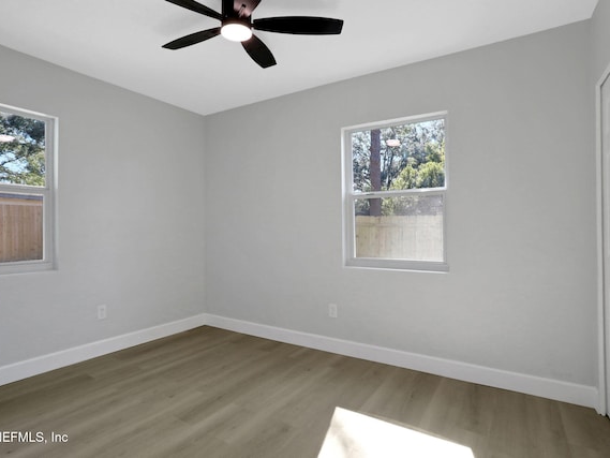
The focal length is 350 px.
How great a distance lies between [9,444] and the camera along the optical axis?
1.96m

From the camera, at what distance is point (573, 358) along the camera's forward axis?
2546 mm

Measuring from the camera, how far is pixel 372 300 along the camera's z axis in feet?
11.0

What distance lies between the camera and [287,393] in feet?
8.71

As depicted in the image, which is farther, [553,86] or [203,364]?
[203,364]

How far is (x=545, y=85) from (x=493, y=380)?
2.25 metres

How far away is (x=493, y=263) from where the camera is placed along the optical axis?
2.80 metres

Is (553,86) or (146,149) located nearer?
(553,86)

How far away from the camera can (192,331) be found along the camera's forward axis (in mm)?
4171

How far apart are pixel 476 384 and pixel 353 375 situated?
0.96 m

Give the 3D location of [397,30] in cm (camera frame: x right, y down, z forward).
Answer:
(68, -146, 260)

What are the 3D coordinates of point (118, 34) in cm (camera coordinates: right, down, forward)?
(-141, -147, 259)

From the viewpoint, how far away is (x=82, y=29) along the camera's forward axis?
251 cm

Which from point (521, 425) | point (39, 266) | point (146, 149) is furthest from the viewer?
point (146, 149)

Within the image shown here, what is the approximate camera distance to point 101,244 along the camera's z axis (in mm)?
3403

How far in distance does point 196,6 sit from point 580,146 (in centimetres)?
268

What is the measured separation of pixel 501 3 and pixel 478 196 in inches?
52.2

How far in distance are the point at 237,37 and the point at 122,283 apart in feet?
8.87

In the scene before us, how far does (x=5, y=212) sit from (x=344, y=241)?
299 cm

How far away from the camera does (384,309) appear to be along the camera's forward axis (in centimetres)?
327

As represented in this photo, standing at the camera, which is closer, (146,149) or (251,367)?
(251,367)

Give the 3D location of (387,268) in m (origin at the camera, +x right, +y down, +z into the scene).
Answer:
(0.77, 0.37, 3.31)

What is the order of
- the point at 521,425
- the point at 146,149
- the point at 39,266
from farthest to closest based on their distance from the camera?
the point at 146,149
the point at 39,266
the point at 521,425
